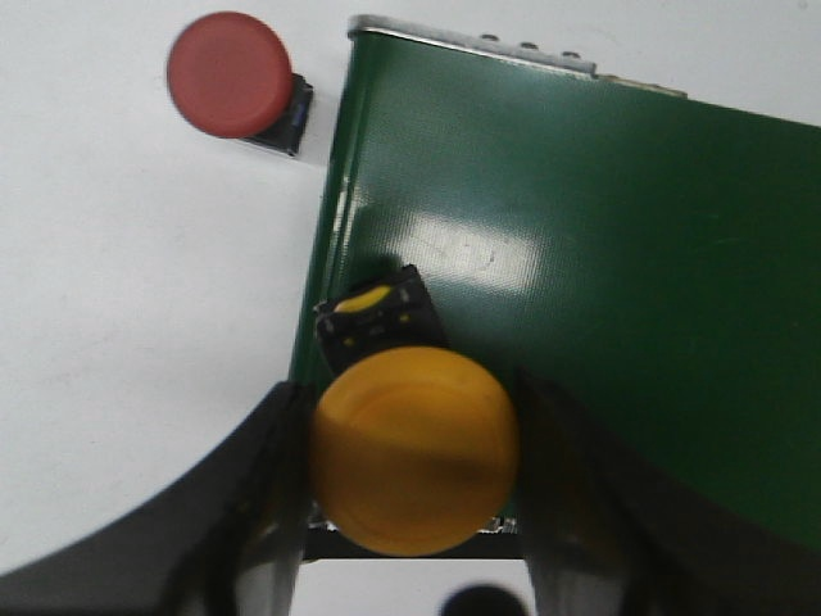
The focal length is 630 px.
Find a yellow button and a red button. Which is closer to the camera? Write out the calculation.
Yellow button: at (414, 433), depth ≈ 11.5 cm
Red button: at (228, 64), depth ≈ 19.3 cm
Compare the depths: 11.5 < 19.3
Answer: yellow button
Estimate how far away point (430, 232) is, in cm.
20.8
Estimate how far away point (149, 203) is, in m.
0.27
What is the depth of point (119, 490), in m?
0.28
